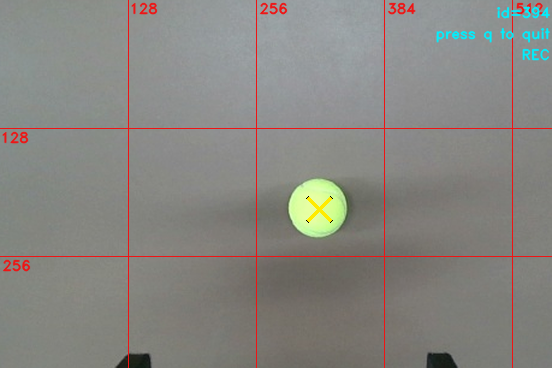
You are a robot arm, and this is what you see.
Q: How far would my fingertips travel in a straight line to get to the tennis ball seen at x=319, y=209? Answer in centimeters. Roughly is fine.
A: About 32 centimetres from the tennis ball seen at x=319, y=209.
